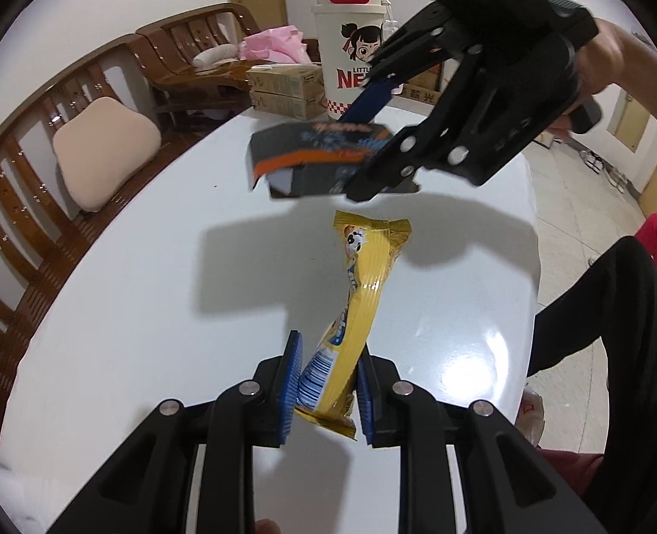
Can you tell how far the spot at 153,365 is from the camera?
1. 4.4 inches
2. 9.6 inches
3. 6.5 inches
3
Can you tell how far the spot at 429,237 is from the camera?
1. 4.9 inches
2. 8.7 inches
2
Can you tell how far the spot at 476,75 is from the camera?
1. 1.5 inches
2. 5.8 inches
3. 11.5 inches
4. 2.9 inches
4
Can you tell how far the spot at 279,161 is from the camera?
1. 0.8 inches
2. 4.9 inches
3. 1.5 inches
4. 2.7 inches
2
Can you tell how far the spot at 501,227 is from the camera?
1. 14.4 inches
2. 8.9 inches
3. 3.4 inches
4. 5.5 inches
2
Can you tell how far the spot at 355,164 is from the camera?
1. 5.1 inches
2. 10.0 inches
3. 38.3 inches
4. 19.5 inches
1
